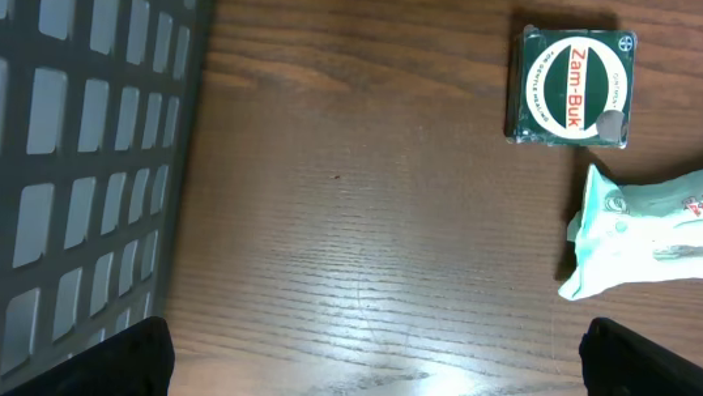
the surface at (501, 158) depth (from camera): 10 inches
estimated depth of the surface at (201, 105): 11 inches
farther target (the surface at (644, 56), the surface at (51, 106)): the surface at (644, 56)
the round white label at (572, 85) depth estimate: 9 inches
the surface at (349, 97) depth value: 10 inches
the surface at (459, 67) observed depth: 10 inches
